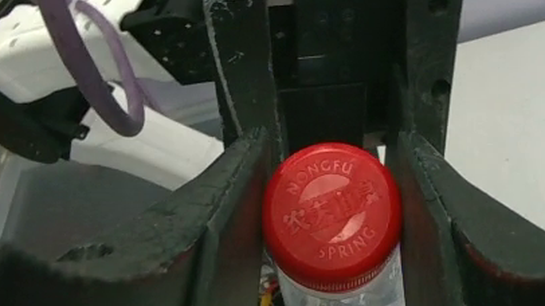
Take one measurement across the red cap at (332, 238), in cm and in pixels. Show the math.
True size ≈ 3.2 cm
Edges: (332, 144), (332, 291)
Size in the image = 291 − 144 = 147 px
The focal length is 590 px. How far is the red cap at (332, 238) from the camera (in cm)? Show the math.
Distance = focal length × true size / size in the image = 590 × 3.2 / 147 = 12.8 cm
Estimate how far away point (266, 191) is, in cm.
12.9
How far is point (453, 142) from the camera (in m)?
0.721
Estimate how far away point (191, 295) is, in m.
0.069
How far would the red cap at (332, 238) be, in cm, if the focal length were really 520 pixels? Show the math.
Distance = focal length × true size / size in the image = 520 × 3.2 / 147 = 11.3 cm
